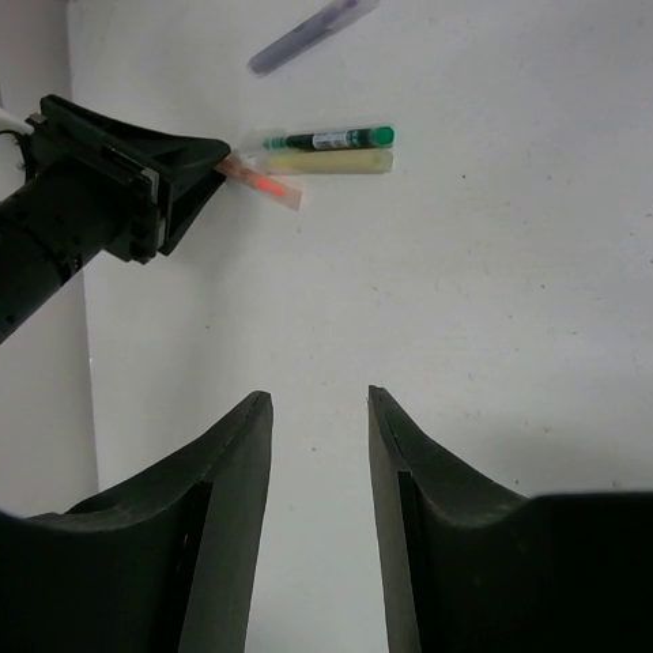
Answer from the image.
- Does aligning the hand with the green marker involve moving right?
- yes
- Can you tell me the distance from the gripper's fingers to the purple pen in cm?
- Distance is 27.8 centimetres.
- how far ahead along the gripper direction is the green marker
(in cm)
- That'd be 18.4 centimetres.
